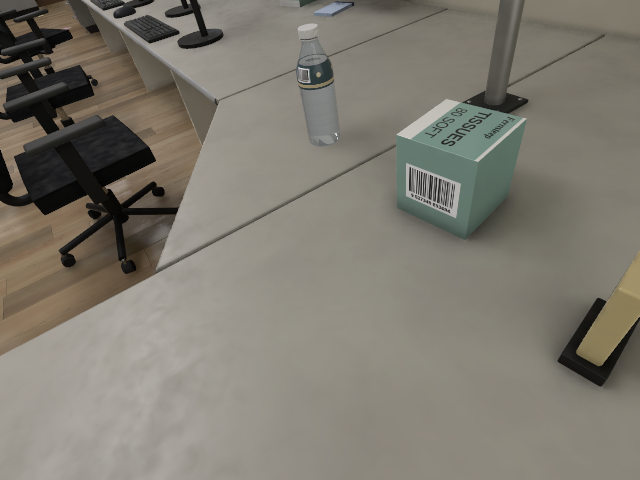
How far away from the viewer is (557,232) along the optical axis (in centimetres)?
49.8

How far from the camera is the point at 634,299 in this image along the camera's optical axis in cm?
28.9

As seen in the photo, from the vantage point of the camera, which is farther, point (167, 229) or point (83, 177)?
point (167, 229)

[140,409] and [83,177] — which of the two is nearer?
[140,409]

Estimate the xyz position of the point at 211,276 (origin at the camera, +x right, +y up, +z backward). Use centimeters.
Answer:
(-15.3, -5.1, -53.3)

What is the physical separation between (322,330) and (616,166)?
0.51 metres

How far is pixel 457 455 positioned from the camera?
33.4 cm

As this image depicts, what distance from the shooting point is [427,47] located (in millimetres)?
1022

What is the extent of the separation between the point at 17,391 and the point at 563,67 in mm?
1112

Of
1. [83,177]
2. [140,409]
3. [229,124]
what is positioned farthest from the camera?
[83,177]

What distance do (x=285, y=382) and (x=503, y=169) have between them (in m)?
0.38

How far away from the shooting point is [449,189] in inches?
18.86

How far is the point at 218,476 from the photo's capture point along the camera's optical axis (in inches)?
13.77

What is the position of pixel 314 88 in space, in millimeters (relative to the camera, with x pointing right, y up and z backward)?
(-9, 261, -652)

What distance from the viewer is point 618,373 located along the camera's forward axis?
1.190 feet

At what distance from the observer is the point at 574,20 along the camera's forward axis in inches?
37.93

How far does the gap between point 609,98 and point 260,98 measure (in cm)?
73.5

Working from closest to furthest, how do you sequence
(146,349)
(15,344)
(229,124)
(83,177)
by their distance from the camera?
1. (146,349)
2. (229,124)
3. (83,177)
4. (15,344)

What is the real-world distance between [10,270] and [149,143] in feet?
3.68

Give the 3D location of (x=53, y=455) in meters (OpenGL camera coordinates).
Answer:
(-0.272, -0.220, -0.386)

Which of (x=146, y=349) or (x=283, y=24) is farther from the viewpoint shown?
(x=283, y=24)

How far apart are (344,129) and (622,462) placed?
647mm

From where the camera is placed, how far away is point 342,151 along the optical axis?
71.4 cm
